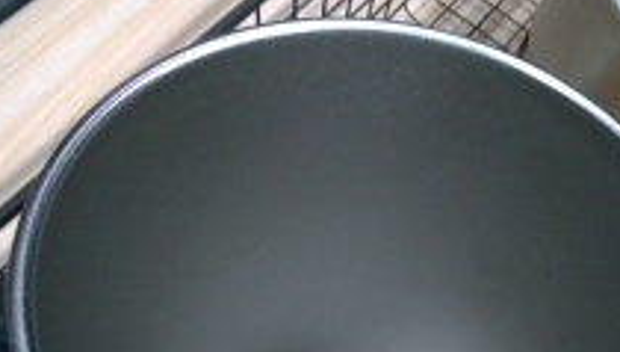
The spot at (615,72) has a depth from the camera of 14.7 cm.
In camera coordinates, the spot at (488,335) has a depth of 10.2 cm.
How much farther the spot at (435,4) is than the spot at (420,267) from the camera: 14.1 cm.
